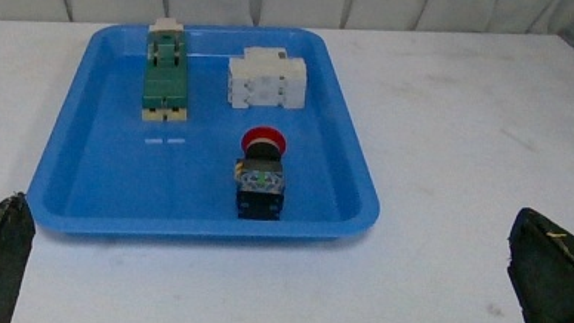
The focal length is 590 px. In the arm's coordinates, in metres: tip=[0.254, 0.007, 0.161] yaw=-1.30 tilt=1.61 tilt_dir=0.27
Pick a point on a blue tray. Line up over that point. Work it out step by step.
Blue tray: at (98, 188)
Going straight down, the gripper lands: below the picture
Error right in the picture ≈ -0.094 m
Error up in the picture ≈ 0.313 m
Picture right, in the arm's axes = (cos(yaw), sin(yaw)) = (cos(-1.30), sin(-1.30)) = (0.267, -0.964)
Picture up, in the arm's axes = (-sin(yaw), cos(yaw)) = (0.964, 0.267)
Move = error right × picture right + error up × picture up = -0.094 × (0.267, -0.964) + 0.313 × (0.964, 0.267) = (0.277, 0.174) m
New position = tip + move = (0.254, 0.007) + (0.277, 0.174) = (0.531, 0.181) m
Length of the move = √(0.277² + 0.174²) = 0.327 m
Lined up already (within 0.02 m)? 0.327 ≥ 0.02, so no
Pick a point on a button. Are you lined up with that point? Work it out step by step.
Button: at (261, 175)
Going straight down, the gripper lands: below the picture
Error right in the picture ≈ 0.038 m
Error up in the picture ≈ 0.290 m
Picture right, in the arm's axes = (cos(yaw), sin(yaw)) = (cos(-1.30), sin(-1.30)) = (0.267, -0.964)
Picture up, in the arm's axes = (-sin(yaw), cos(yaw)) = (0.964, 0.267)
Move = error right × picture right + error up × picture up = 0.038 × (0.267, -0.964) + 0.290 × (0.964, 0.267) = (0.290, 0.041) m
New position = tip + move = (0.254, 0.007) + (0.290, 0.041) = (0.544, 0.048) m
Length of the move = √(0.290² + 0.041²) = 0.293 m
Lined up (within 0.02 m)? 0.293 ≥ 0.02, so no
